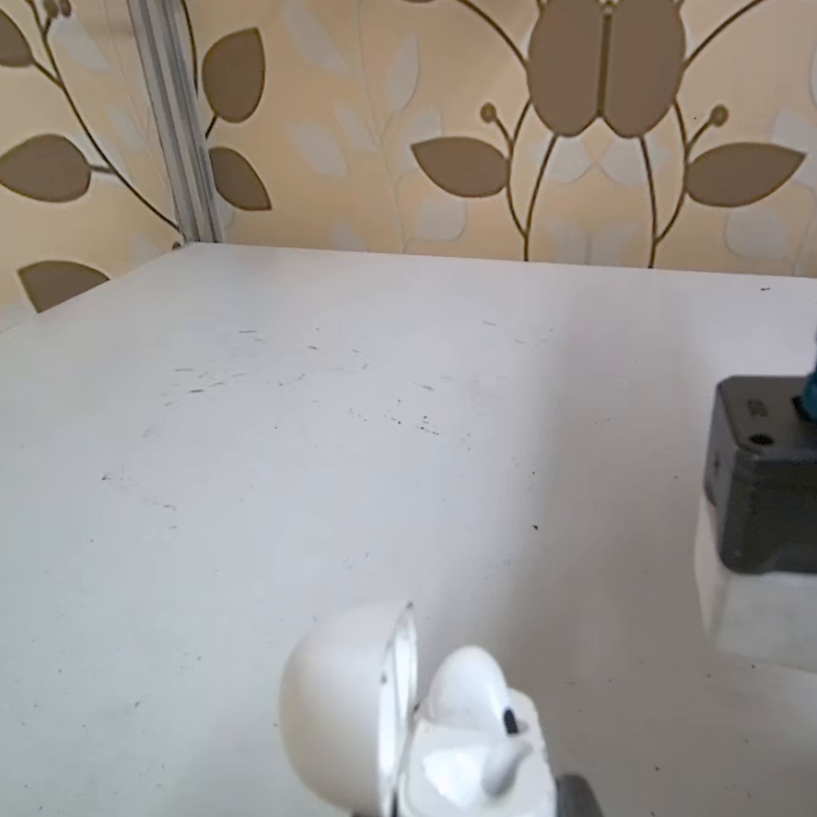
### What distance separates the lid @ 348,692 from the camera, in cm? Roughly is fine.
Measured from the camera, the lid @ 348,692 is 8 cm away.

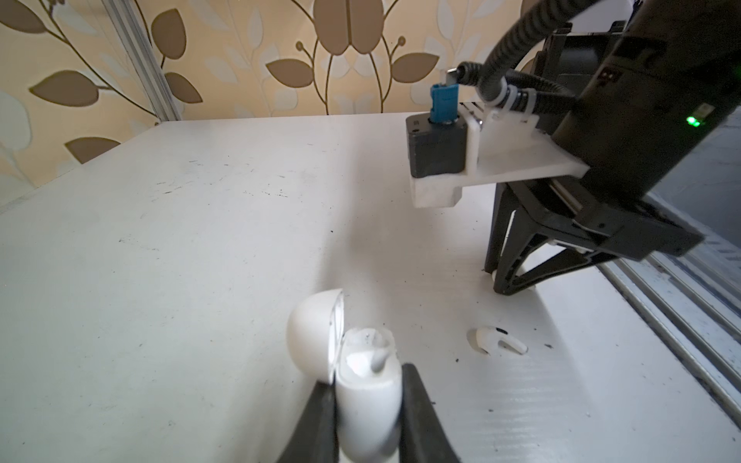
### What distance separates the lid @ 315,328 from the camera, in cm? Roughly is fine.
Measured from the camera, the lid @ 315,328 is 8 cm away.

